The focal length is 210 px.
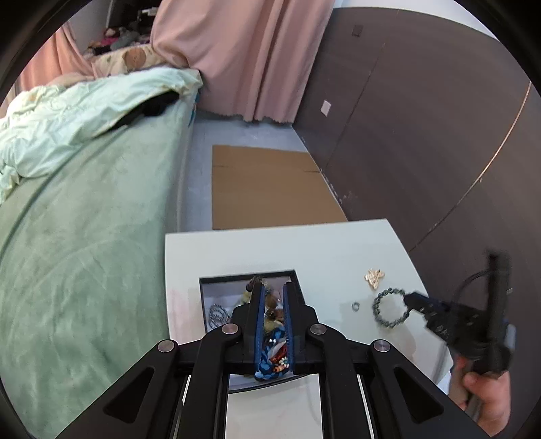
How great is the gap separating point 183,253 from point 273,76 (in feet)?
4.743

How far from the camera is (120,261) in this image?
226mm

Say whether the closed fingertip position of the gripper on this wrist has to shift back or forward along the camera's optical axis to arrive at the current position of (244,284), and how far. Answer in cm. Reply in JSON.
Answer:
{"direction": "forward", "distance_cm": 9.2}

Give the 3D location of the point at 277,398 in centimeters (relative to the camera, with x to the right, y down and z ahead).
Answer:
(0.6, 18.4, 18.1)

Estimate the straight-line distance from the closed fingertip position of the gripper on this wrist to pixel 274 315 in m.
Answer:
0.101

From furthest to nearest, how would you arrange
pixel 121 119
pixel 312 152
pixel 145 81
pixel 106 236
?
pixel 312 152 > pixel 145 81 > pixel 121 119 > pixel 106 236

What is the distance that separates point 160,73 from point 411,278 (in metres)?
0.906

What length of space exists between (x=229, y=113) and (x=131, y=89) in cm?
108.6

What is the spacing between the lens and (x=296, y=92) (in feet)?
4.237

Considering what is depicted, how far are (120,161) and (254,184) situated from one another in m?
0.756

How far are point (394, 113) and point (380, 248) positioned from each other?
27.51 inches

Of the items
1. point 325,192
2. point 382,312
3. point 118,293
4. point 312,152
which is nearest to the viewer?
point 118,293

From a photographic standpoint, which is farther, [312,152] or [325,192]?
[312,152]

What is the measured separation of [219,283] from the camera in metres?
0.207

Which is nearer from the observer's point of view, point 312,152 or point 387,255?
point 387,255

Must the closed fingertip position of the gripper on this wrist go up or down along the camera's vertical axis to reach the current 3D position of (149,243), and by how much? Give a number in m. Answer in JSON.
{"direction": "up", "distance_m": 0.022}

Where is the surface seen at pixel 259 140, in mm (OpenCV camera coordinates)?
(-89, -657, 1348)

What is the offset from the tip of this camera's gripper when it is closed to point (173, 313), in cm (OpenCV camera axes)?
(-11.5, 5.8, 8.2)

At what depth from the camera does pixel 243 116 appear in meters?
1.385

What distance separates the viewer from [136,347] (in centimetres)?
17.4

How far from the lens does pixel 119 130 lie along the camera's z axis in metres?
0.392

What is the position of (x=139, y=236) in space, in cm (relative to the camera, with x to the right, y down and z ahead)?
(-19.2, 0.3, 25.9)

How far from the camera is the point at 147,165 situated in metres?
0.353

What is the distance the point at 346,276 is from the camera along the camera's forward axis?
1.003 feet

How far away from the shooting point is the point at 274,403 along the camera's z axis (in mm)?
177

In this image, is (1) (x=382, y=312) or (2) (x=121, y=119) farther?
(2) (x=121, y=119)

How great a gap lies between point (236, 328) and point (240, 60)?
1522 millimetres
